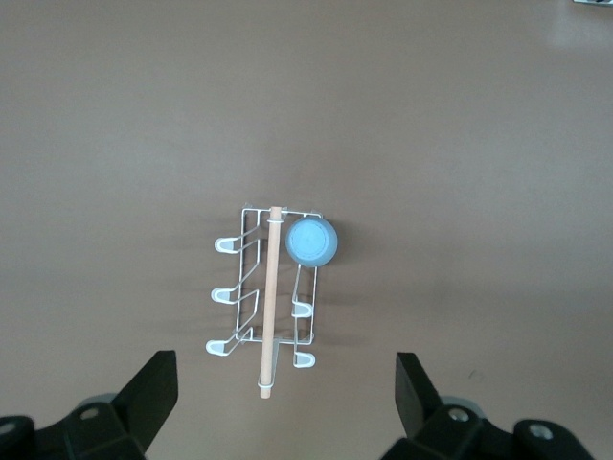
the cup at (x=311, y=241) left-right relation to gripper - Right.
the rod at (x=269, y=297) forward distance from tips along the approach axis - 0.304 meters.
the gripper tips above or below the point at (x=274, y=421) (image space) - Above.
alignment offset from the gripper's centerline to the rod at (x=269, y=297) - 0.041 meters left / 0.045 meters down.
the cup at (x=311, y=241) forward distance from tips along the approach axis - 0.320 meters.
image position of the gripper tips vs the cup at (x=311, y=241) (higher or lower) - Lower.
